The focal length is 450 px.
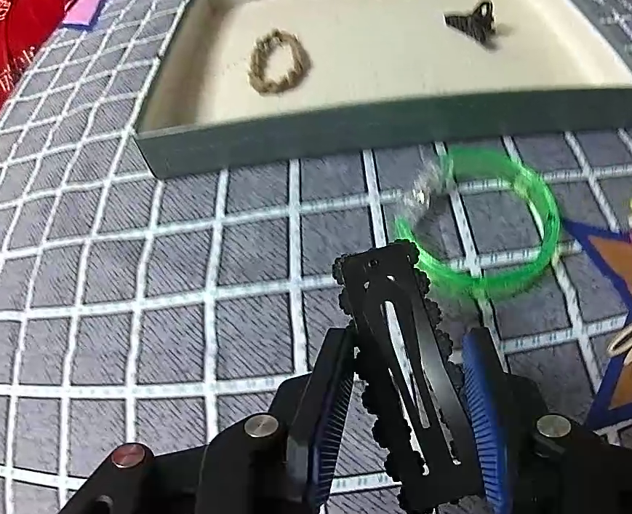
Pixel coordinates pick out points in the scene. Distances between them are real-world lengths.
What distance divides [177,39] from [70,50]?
18.9 centimetres

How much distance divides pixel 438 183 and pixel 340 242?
0.193 feet

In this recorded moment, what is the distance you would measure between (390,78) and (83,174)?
0.209 metres

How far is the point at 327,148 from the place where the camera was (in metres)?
0.232

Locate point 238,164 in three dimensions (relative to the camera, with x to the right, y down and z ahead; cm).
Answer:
(-4.3, -4.9, 23.9)

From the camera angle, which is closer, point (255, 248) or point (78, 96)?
point (255, 248)

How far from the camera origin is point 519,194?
20.6 centimetres

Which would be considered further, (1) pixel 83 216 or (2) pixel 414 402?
(1) pixel 83 216

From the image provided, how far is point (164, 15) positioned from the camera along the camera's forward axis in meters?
0.373

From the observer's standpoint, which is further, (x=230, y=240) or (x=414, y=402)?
(x=230, y=240)

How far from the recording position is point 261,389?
6.96 inches

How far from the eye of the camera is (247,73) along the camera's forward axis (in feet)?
0.941

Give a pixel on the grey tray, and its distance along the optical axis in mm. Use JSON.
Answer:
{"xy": [373, 132], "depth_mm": 224}

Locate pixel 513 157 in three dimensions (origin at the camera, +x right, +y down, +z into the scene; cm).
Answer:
(10.5, -5.3, 22.0)

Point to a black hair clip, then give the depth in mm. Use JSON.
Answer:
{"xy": [404, 367], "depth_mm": 122}

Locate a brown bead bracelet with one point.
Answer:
(278, 62)

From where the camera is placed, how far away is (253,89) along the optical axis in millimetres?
275

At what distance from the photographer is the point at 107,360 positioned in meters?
0.193

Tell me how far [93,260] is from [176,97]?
0.118 meters

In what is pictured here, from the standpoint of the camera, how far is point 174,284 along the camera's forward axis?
0.209 meters

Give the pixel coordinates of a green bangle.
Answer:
(479, 231)
